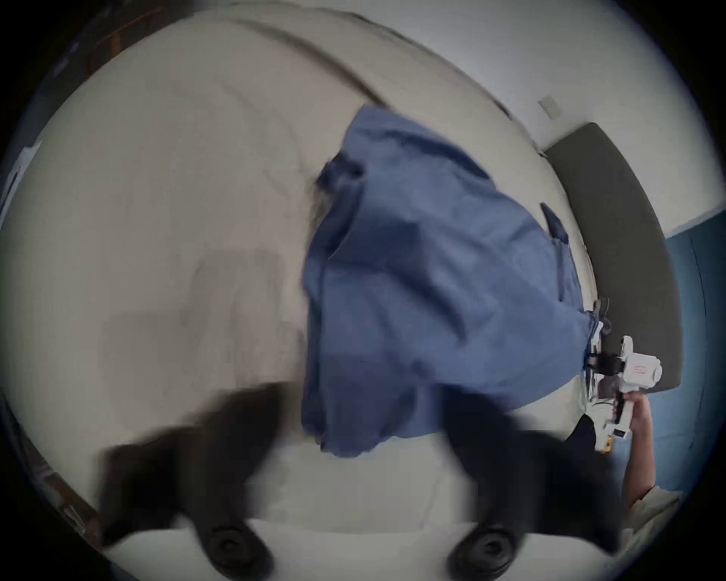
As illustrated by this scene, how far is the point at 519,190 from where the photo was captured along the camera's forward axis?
1.085 feet

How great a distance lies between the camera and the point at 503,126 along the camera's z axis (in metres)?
0.488

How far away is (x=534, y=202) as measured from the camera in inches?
14.36

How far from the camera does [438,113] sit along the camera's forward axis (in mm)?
260

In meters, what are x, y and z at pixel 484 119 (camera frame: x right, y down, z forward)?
(0.319, -0.455, 0.386)

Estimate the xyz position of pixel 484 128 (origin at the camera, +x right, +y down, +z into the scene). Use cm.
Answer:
(28.1, -37.9, 35.2)

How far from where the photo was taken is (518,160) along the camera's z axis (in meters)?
0.413

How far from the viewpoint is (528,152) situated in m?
0.550

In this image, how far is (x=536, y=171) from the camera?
506mm

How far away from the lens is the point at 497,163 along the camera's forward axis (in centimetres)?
31.0

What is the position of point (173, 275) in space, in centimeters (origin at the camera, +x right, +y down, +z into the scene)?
(-13.1, -1.1, 11.1)

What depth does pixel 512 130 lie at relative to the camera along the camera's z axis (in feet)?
1.805
